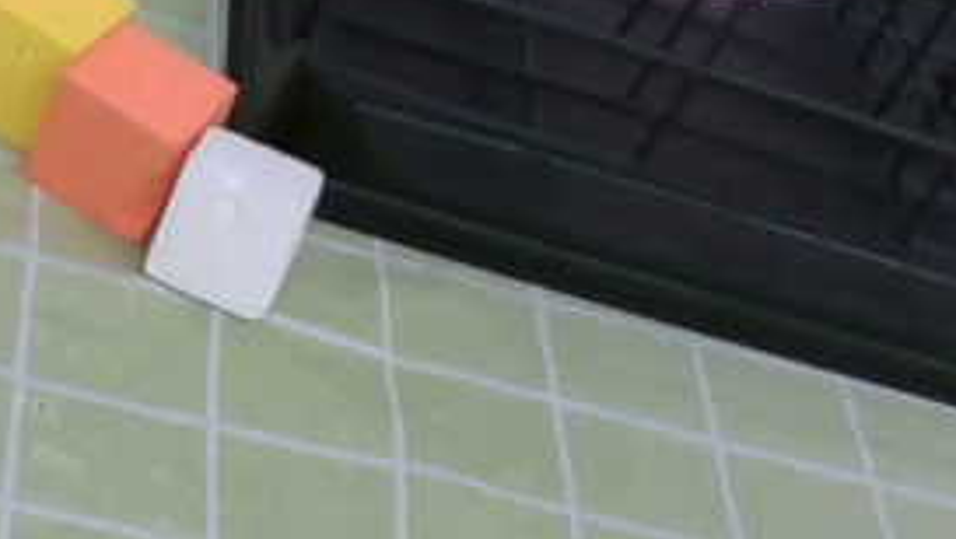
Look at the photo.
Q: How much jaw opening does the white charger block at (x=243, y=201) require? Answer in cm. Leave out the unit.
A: 3.4
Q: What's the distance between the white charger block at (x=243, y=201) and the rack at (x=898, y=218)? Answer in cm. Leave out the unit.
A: 23.4
